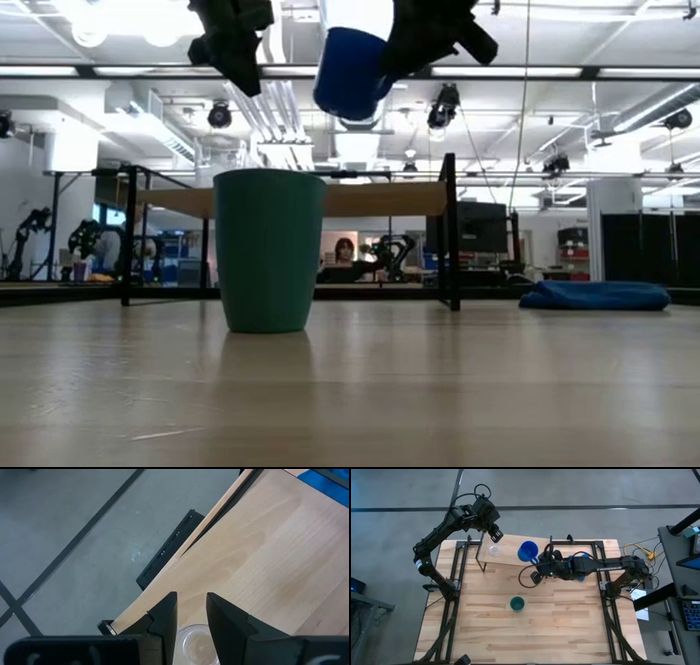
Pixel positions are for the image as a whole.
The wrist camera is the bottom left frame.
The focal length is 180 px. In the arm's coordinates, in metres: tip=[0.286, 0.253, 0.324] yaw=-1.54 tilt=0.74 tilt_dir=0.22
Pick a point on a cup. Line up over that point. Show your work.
Cup: pixel (197, 643)
Going straight down, the gripper lands at: (202, 623)
Offset right in the image ≈ -0.010 m
Offset up in the image ≈ -0.031 m
Image right, in the arm's axes = (cos(yaw), sin(yaw)) = (cos(-1.54), sin(-1.54)) = (0.031, -1.000)
Image up, in the arm's axes = (-sin(yaw), cos(yaw)) = (1.000, 0.031)
Move = offset right · image right + offset up · image up = -0.010 · (0.031, -1.000) + (-0.031) · (1.000, 0.031) = (-0.031, 0.009) m
Target = tip + move = (0.286, 0.253) + (-0.031, 0.009) = (0.255, 0.262) m
Distance to move = √((-0.031)² + 0.009²) = 0.032 m
Lined up already (within 0.02 m)? 0.032 ≥ 0.02, so no
